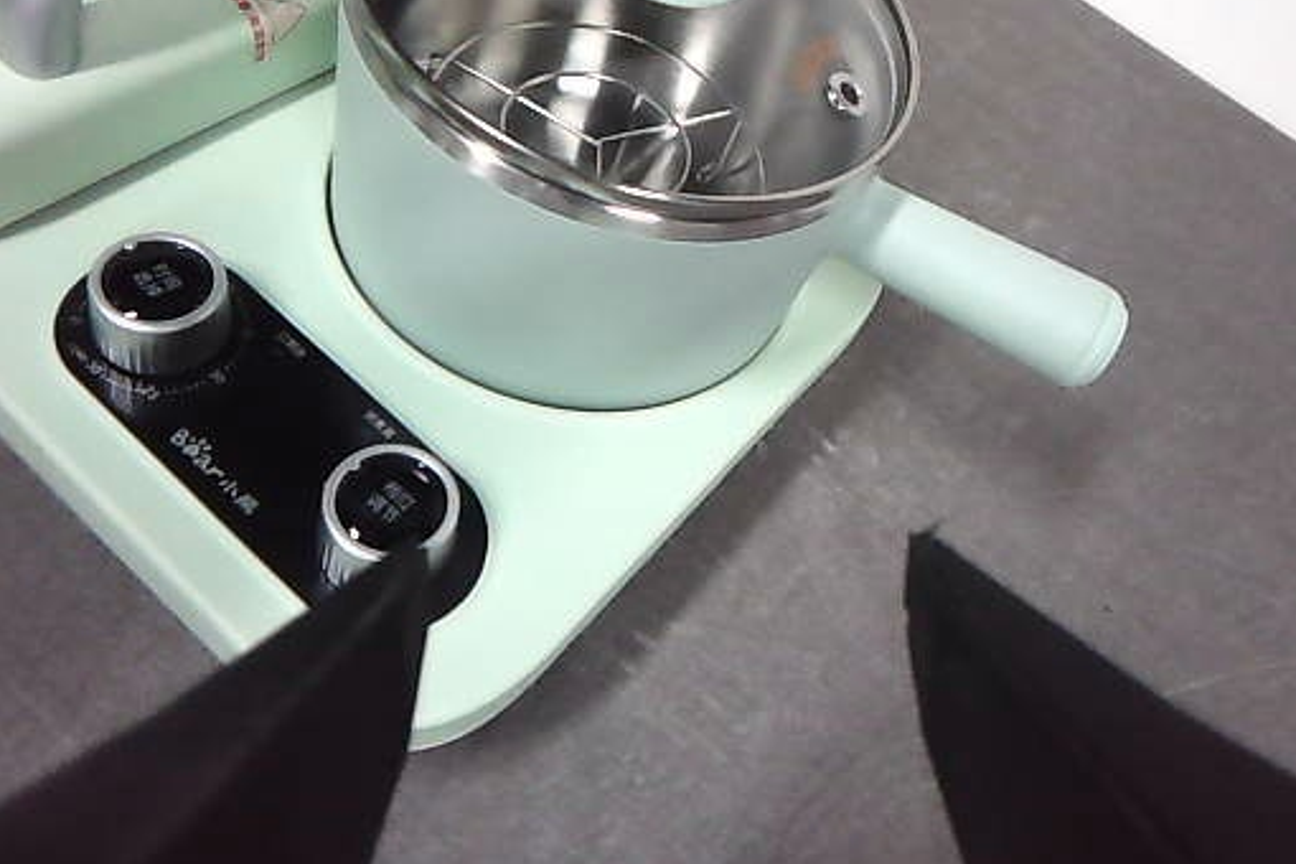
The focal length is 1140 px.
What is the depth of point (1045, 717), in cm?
8.4
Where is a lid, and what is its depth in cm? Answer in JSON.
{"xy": [613, 100], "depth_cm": 37.1}
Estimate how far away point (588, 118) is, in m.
0.366
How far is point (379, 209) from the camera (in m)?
0.304
